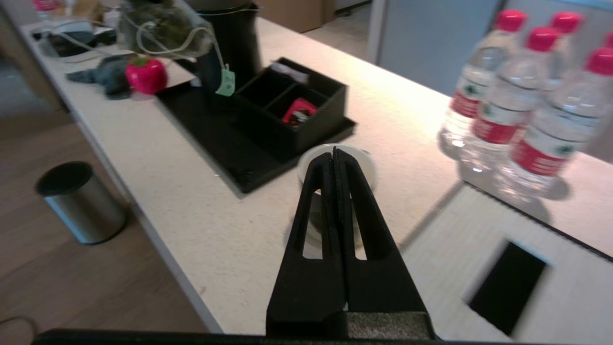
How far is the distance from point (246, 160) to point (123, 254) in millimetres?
1211

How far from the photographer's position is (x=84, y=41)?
85.1 cm

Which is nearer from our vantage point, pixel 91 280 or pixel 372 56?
pixel 91 280

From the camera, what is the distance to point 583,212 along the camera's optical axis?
42.0 centimetres

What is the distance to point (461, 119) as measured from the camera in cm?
48.8

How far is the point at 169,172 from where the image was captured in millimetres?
489

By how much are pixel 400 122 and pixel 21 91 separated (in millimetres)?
3180

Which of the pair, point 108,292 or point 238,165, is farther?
point 108,292

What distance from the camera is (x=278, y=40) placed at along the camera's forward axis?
868 millimetres

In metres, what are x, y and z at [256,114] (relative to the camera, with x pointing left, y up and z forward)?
(0.085, 0.099, 0.521)

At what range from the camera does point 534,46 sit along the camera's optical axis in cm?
36.0

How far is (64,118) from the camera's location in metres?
2.181

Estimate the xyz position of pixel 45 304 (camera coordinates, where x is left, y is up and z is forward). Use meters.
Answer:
(1.059, -0.531, 1.240)

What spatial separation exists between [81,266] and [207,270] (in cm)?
135.3

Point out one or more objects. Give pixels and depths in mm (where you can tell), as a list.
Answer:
- cup (365,166)
- bin (80,201): 1288 mm
- black compartment box (306,126): 475 mm

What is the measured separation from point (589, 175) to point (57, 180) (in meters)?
1.694

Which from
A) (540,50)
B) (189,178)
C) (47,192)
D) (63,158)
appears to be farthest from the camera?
(63,158)

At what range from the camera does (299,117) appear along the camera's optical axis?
519 millimetres
